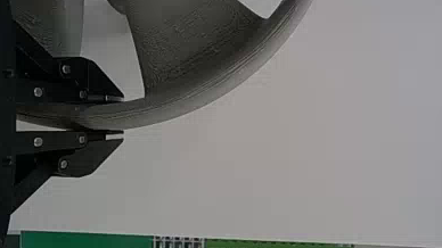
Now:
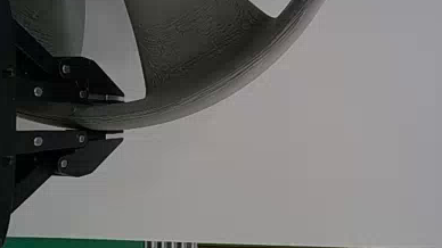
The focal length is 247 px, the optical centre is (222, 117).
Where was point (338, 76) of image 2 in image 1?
[310, 107]
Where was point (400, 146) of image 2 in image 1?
[365, 164]
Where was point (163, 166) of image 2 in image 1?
[165, 183]
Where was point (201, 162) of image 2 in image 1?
[196, 179]
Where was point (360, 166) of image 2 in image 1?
[332, 182]
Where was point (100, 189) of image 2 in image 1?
[113, 202]
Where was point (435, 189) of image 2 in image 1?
[399, 202]
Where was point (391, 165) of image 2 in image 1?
[359, 181]
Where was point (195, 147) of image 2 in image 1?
[191, 167]
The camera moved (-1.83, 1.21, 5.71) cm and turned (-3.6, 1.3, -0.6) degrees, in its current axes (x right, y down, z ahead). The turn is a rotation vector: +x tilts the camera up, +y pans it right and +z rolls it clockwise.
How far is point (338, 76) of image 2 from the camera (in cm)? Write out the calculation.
Match in image 1: (310, 107)
Lens distortion: small
With the camera's turn undone = (310, 107) rotated by (3.6, -1.3, 0.6) degrees = (304, 92)
Shift in x = 304 - 338 = -34 px
Pixels from centre = 304 - 222 = 82 px
Depth = (focal length * move right - pixels from centre * move ahead) / shift = (247 * (-1.83) - 82 * 5.71) / (-34) = (-452.01 - 468.22) / (-34) = -920.23 / (-34) = 27.1 cm
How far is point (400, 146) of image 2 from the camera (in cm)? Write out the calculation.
Match in image 1: (365, 164)
Lens distortion: small
With the camera's turn undone = (365, 164) rotated by (3.6, -1.3, 0.6) degrees = (356, 149)
Shift in x = 356 - 400 = -44 px
Pixels from centre = 356 - 222 = 134 px
Depth = (focal length * move right - pixels from centre * move ahead) / shift = (247 * (-1.83) - 134 * 5.71) / (-44) = (-452.01 - 765.14) / (-44) = -1217.15 / (-44) = 27.7 cm
